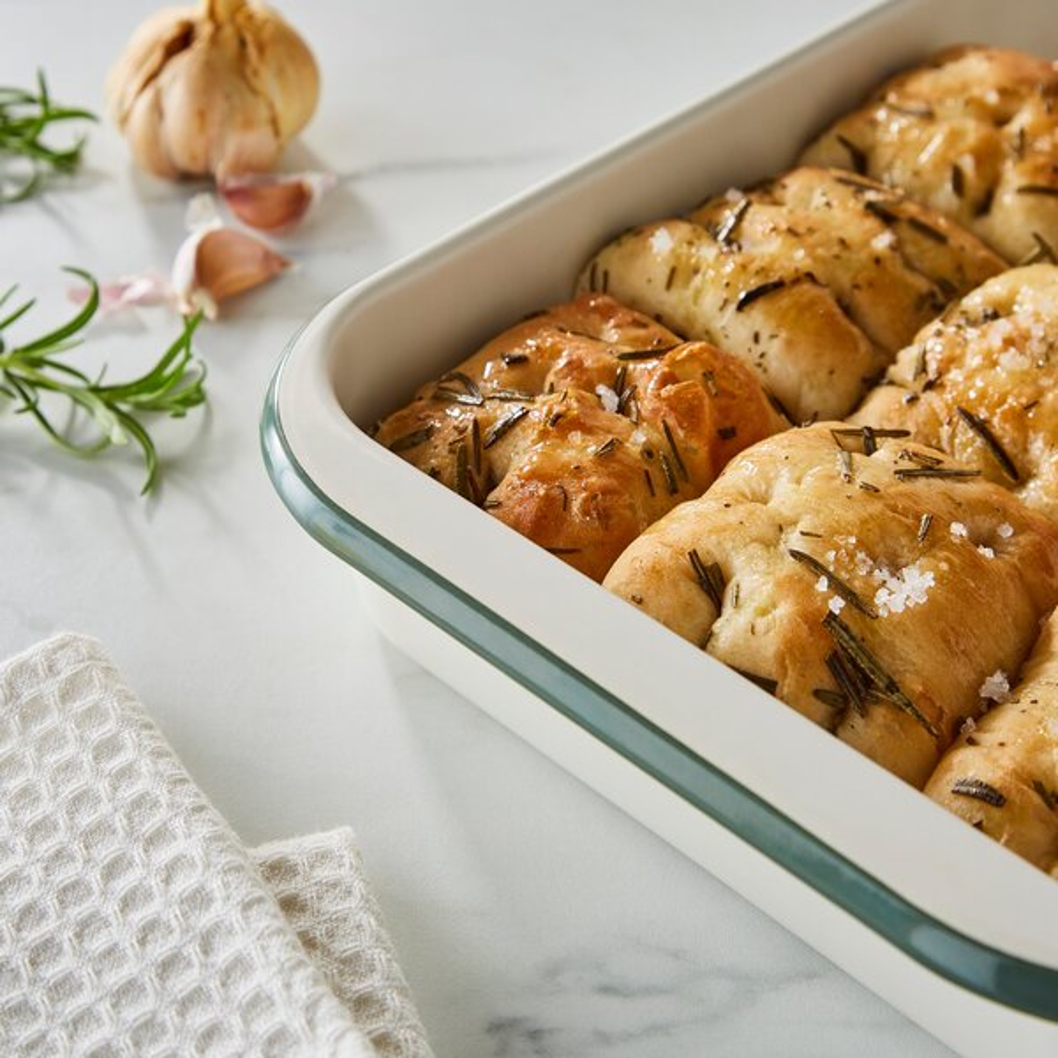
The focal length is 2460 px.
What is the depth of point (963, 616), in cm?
40.8
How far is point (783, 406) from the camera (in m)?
0.47
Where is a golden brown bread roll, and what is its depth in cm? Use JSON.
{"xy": [799, 279], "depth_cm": 47.7}
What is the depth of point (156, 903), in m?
0.40
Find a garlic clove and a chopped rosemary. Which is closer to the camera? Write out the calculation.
Garlic clove: at (275, 198), depth: about 57.7 cm
Chopped rosemary: at (873, 670), depth: about 39.9 cm
Comparison: 39.9 < 57.7
Answer: chopped rosemary
